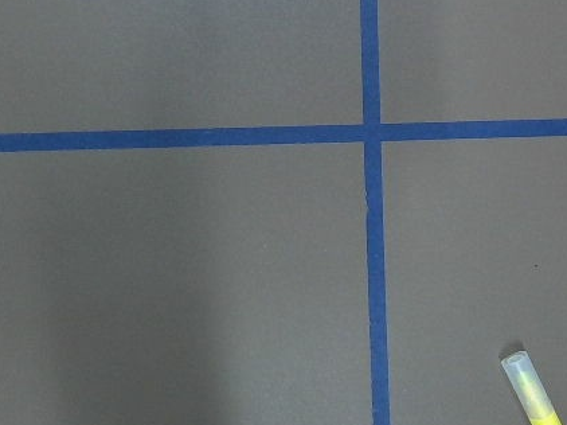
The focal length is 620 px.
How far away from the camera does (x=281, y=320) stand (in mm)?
355

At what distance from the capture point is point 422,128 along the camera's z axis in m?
0.35

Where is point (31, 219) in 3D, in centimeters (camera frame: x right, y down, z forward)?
(-14.1, 0.4, 35.5)

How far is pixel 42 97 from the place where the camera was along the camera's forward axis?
0.35m

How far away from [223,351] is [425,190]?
5.81 inches

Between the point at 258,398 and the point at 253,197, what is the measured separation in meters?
0.12

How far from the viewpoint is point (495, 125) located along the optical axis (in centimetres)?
35.2

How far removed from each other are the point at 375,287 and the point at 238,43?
0.16 meters

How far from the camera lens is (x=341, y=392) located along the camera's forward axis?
355mm

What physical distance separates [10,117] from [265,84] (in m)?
0.14

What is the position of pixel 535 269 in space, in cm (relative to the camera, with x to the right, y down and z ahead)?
(14.6, 3.3, 35.3)

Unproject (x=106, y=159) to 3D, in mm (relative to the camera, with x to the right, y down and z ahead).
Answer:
(-99, -30, 354)

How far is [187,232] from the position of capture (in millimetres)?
354

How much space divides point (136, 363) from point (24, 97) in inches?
6.37

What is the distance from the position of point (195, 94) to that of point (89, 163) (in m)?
0.07

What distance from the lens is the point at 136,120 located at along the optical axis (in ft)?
1.16

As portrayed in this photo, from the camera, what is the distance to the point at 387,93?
0.35m

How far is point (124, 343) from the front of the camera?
356 mm
